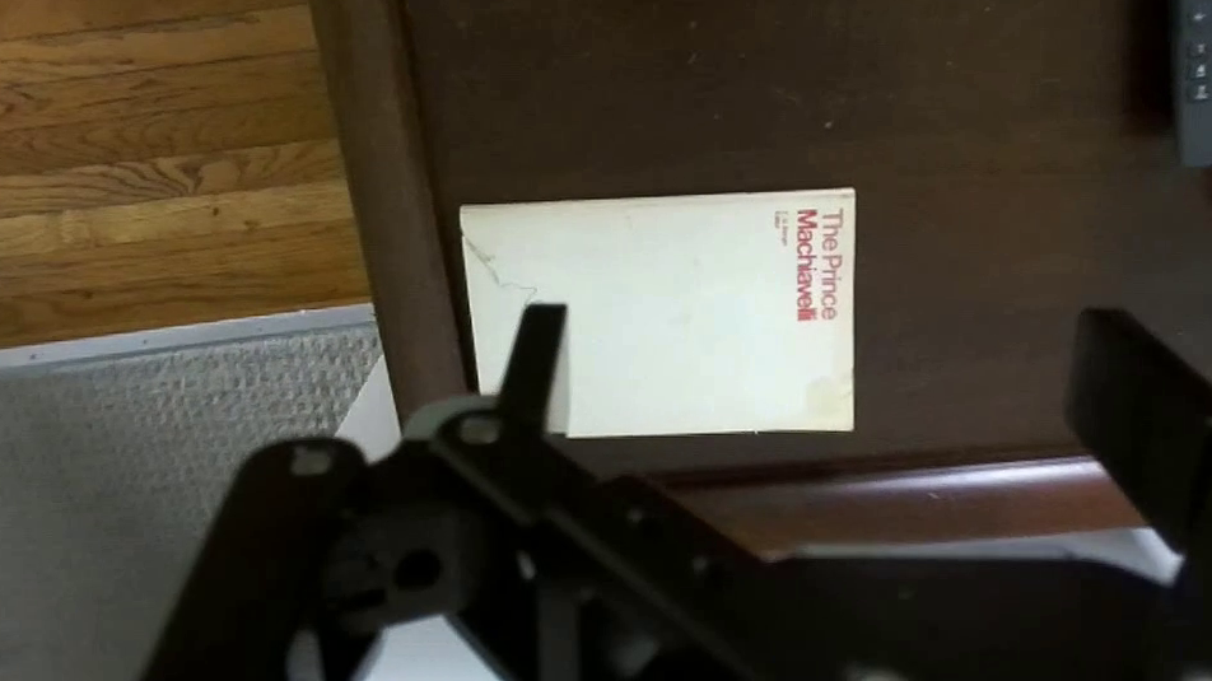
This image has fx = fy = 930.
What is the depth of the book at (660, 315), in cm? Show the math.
Real span ≈ 19.0 cm
Edges: (471, 320), (853, 310)
Apparent span = √((853 - 471)² + (320 - 310)²) = 382 px
Distance from the camera = focal length × real span / apparent span = 930 × 19.0 / 382 = 46.3 cm
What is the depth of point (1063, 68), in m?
0.426
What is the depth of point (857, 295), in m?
0.464
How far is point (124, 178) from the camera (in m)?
1.159
